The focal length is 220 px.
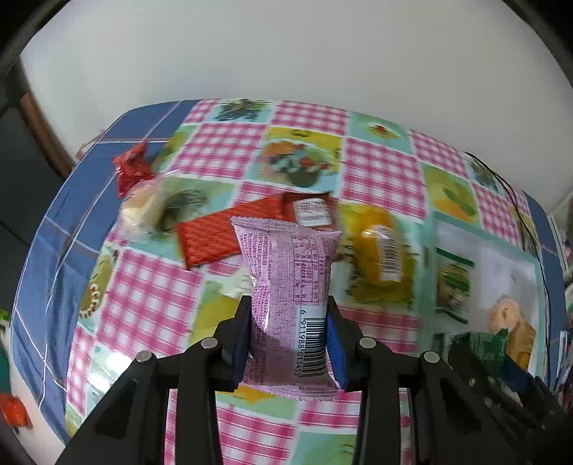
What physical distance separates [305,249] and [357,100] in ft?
1.195

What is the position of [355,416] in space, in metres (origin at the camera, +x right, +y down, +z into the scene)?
(0.064, 0.158, 0.150)

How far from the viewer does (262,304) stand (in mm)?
96

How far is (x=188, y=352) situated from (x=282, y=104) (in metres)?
0.396

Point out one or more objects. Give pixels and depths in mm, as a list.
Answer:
- tablecloth [143, 286]: 202 mm
- pink packet [290, 286]: 97 mm

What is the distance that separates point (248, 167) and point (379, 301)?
0.727 feet

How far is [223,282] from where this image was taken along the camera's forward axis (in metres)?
0.207

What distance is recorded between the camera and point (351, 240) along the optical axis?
0.229 metres

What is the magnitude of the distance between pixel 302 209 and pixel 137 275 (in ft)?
0.645

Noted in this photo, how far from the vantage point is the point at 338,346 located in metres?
0.076

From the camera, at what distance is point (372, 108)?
32.5cm

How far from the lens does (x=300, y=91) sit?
33.3 centimetres

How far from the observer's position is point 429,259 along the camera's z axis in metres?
0.198

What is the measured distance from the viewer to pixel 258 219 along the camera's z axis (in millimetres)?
120

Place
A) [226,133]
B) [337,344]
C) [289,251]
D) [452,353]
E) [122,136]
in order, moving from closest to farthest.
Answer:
1. [337,344]
2. [289,251]
3. [452,353]
4. [226,133]
5. [122,136]

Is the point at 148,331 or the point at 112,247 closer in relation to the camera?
the point at 148,331

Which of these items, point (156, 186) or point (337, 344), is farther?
point (156, 186)

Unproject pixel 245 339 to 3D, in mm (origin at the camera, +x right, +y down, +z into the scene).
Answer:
(-17, 40, 86)
